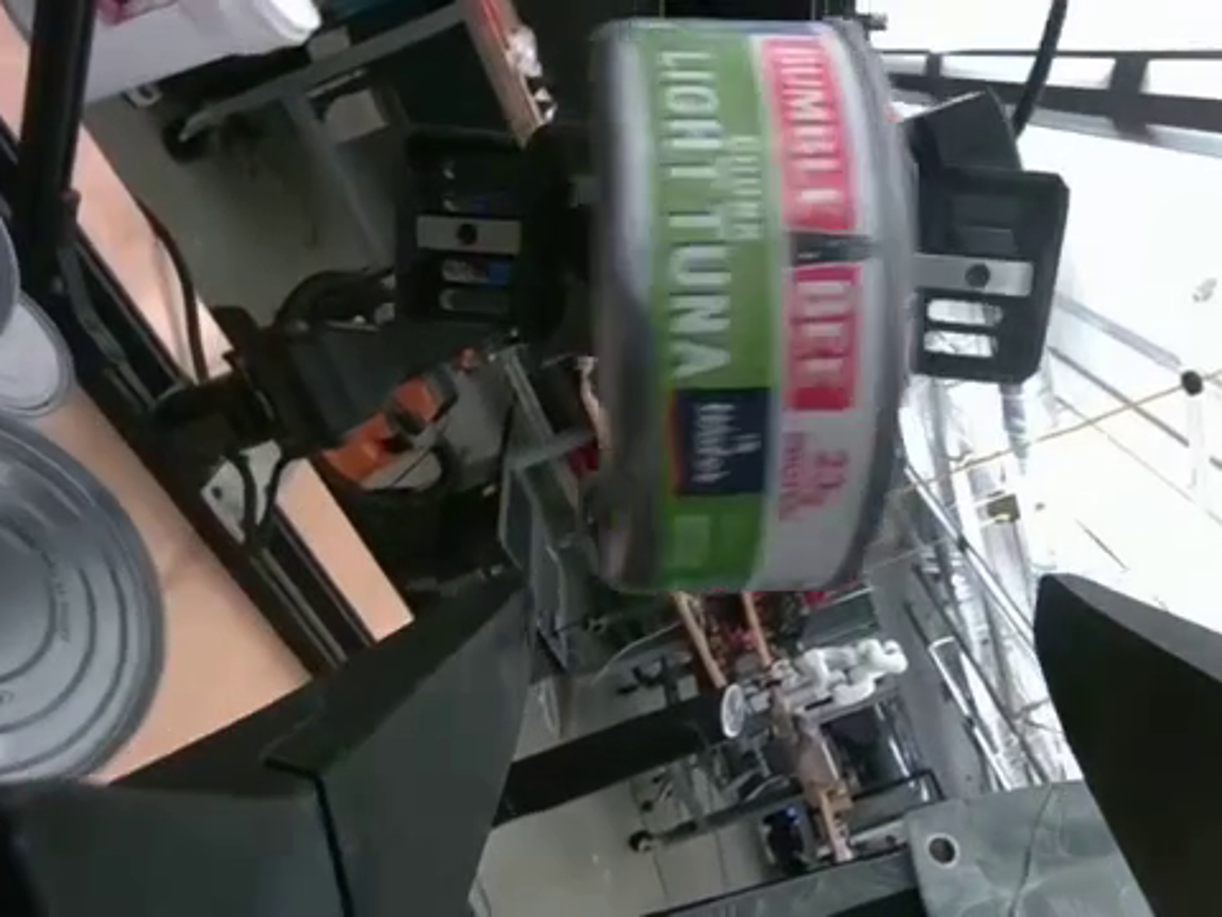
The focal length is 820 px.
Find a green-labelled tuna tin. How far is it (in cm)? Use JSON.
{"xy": [747, 149], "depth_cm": 9.2}
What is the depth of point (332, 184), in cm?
277.4
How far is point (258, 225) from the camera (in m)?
2.524
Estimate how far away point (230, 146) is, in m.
2.522
